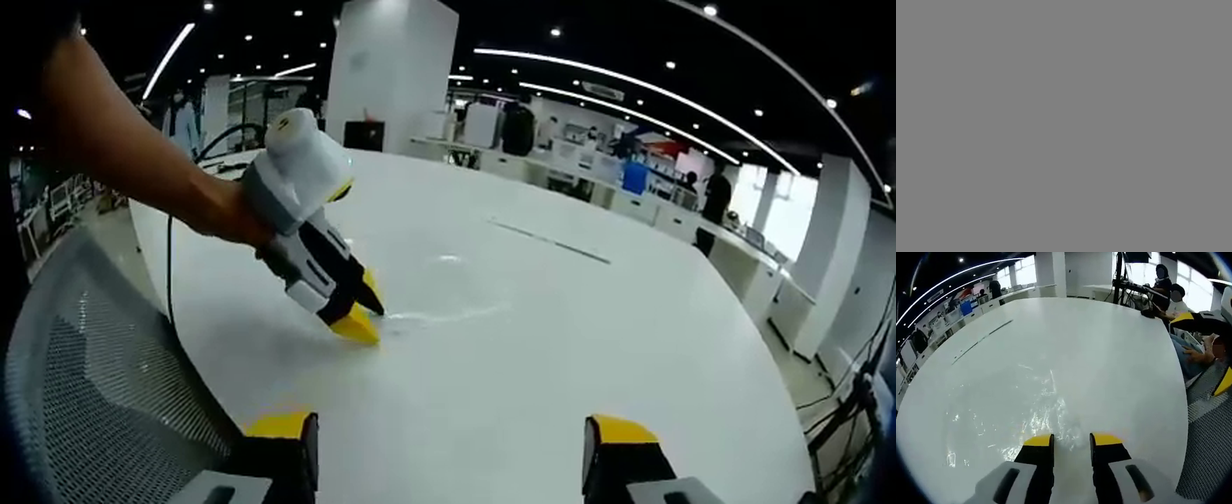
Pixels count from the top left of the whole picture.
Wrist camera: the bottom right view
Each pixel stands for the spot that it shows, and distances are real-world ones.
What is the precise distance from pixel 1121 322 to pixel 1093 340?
0.183 metres

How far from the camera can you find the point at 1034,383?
186 mm

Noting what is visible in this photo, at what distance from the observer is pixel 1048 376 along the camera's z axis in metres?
0.194

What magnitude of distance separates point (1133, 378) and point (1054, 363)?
142 mm

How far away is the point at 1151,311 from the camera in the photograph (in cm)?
39.8

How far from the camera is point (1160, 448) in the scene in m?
0.094

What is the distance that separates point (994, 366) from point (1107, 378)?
0.741ft

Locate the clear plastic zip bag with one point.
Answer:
(1040,412)

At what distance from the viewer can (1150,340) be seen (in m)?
0.261

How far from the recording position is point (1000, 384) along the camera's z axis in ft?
0.621

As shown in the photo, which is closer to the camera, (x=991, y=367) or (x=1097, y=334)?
(x=991, y=367)

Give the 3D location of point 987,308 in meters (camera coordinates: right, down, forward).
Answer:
(-1.562, -1.371, 1.719)

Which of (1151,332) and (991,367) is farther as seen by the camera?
(1151,332)

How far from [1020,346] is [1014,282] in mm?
6133

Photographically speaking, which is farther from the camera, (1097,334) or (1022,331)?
(1022,331)

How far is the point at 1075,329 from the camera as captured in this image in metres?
0.305

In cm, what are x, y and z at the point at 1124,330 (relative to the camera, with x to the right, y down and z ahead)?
(17.3, -13.8, 29.5)

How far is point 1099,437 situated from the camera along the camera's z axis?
90 millimetres

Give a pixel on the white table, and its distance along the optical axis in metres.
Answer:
(1113, 355), 0.218 metres
